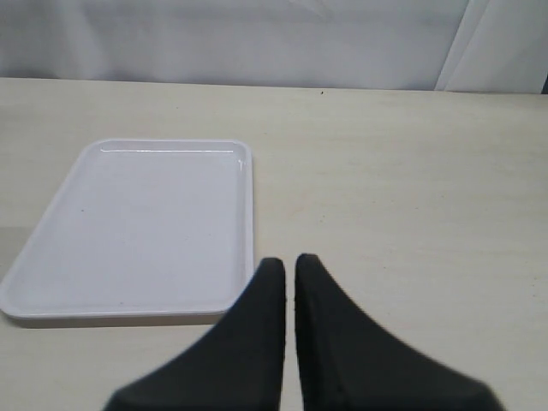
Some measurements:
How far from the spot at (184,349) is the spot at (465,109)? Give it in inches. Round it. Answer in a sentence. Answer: The spot at (465,109) and the spot at (184,349) sit about 23 in from each other.
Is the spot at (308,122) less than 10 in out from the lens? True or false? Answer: False.
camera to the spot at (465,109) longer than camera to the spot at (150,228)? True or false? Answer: True.
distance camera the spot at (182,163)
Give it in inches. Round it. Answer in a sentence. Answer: The range from the camera to the spot at (182,163) is 20 in.
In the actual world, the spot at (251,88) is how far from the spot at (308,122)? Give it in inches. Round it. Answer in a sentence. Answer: The real-world distance between the spot at (251,88) and the spot at (308,122) is approximately 6 in.
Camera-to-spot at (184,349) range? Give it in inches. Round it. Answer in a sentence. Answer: The estimated depth of the spot at (184,349) from the camera is 12 in.
